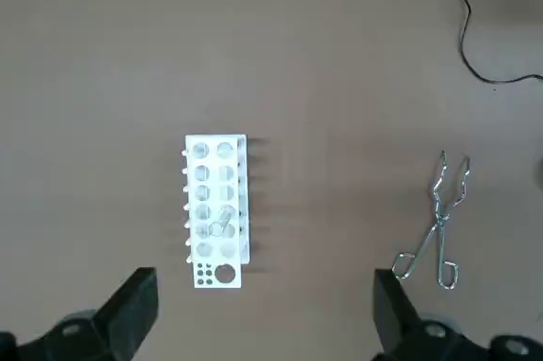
What is the longest dimension of the white test-tube rack at [216, 209], in meters? Reply in plain English.
I'd say 0.226 metres.
What depth would a depth sensor at the camera report for the white test-tube rack at [216, 209], in meters? Reply in plain English.
Looks like 0.528 metres.
